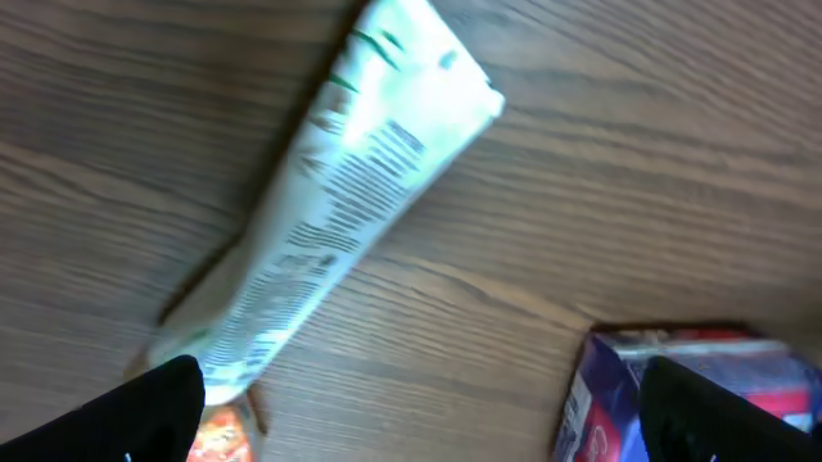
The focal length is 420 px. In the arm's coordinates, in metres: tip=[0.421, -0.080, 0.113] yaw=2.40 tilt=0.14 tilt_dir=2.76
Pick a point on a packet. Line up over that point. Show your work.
Packet: pixel (406, 103)
Where the gripper would land: (382, 225)
Error right in the picture ≈ 0.010 m
Error up in the picture ≈ 0.051 m
Picture right, in the arm's axes = (cos(yaw), sin(yaw)) = (cos(2.40), sin(2.40)) = (-0.737, 0.675)
Picture up, in the arm's axes = (-sin(yaw), cos(yaw)) = (-0.675, -0.737)
Move = error right × picture right + error up × picture up = 0.010 × (-0.737, 0.675) + 0.051 × (-0.675, -0.737) = (-0.042, -0.031) m
Target = tip + move = (0.421, -0.080) + (-0.042, -0.031) = (0.379, -0.111) m
Distance to move = √((-0.042)² + (-0.031)²) = 0.052 m
Lined up before moving (within 0.02 m)? 0.052 ≥ 0.02, so no
